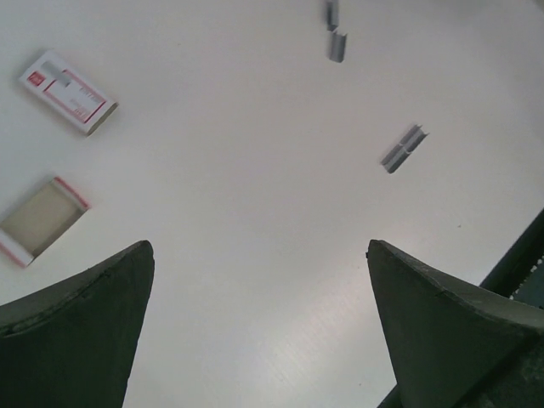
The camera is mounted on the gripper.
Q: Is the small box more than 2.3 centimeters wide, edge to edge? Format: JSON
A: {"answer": true}
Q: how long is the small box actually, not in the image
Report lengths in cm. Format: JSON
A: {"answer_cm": 7.3}
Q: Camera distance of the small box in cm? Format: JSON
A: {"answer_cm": 30.9}
